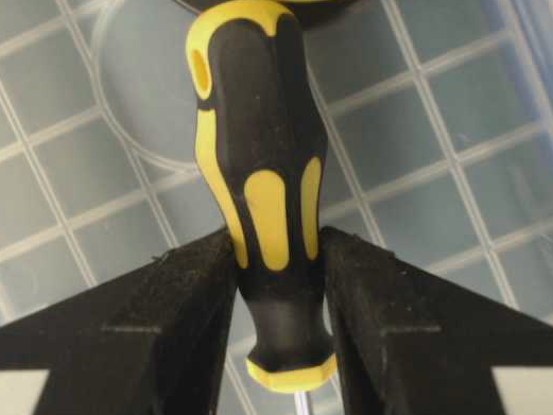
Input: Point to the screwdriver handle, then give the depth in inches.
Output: 256,158, 4.7 inches
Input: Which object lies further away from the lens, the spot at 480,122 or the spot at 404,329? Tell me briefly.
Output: The spot at 480,122 sits farther back.
